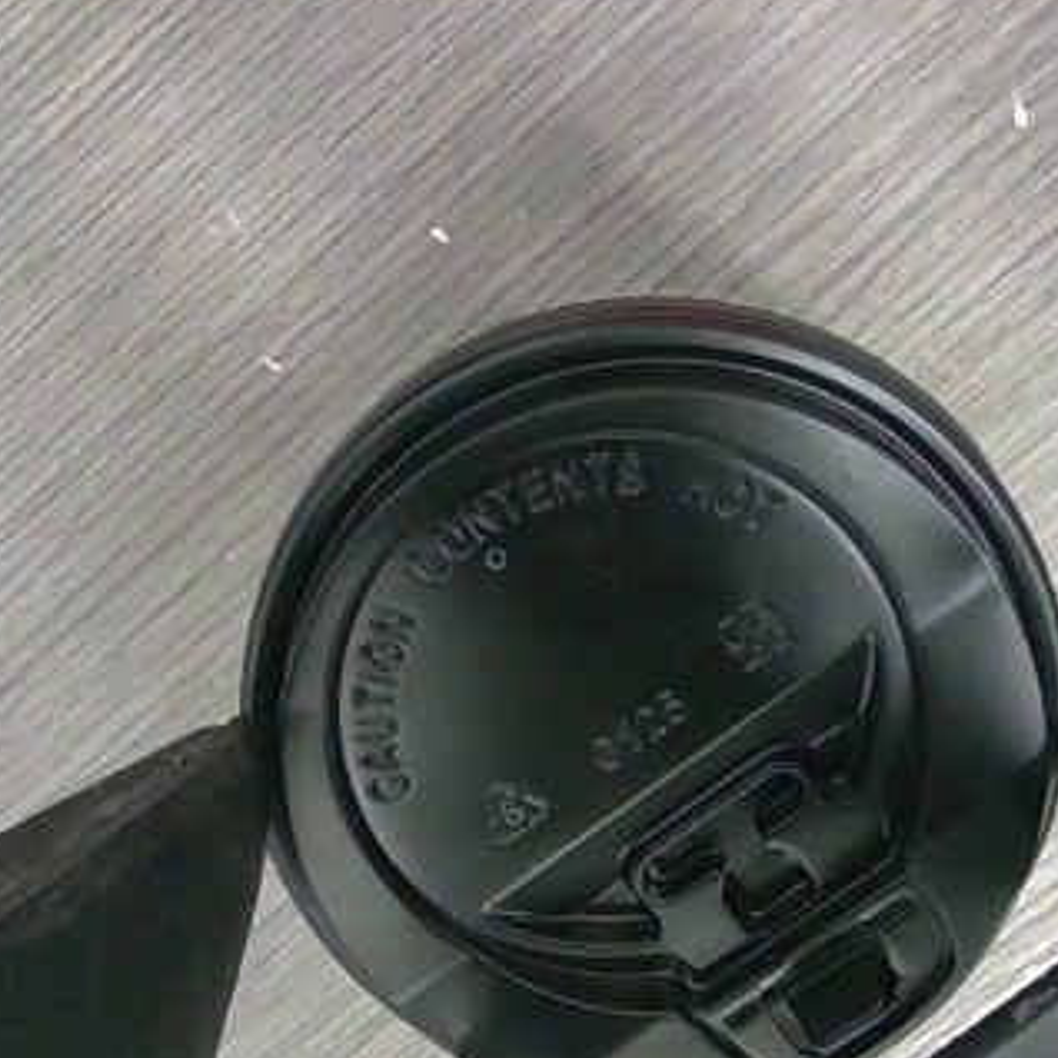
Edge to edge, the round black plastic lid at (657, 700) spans 0.09 m.
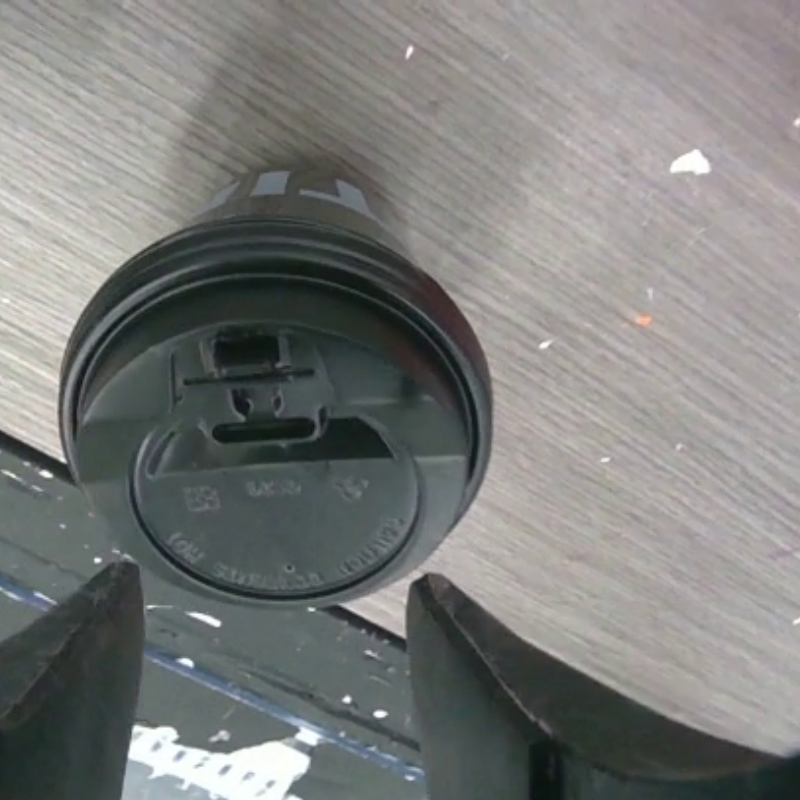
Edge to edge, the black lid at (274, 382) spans 0.08 m.
